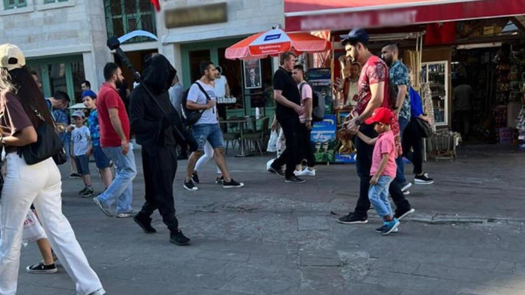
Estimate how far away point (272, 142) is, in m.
8.648
